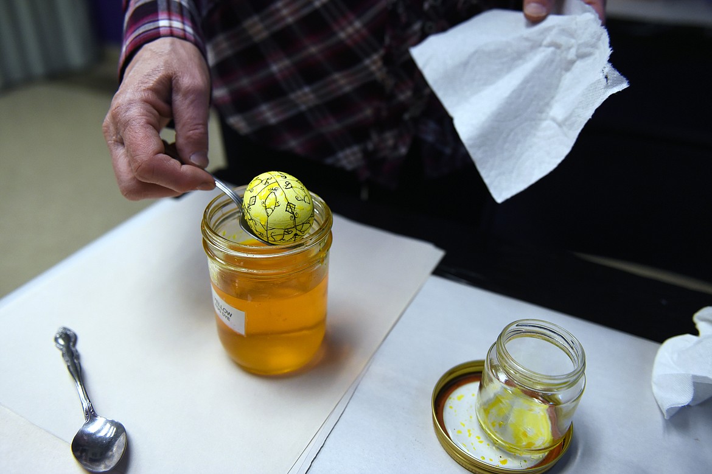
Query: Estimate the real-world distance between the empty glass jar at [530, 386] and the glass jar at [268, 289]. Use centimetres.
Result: about 17.6 cm
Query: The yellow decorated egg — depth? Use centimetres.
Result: about 40.9 cm
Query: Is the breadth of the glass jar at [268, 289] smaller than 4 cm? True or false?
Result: false
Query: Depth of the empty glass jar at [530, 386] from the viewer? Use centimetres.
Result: about 39.4 cm
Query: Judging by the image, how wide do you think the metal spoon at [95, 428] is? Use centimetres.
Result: about 3.0 cm
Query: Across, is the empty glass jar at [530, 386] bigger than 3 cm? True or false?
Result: true
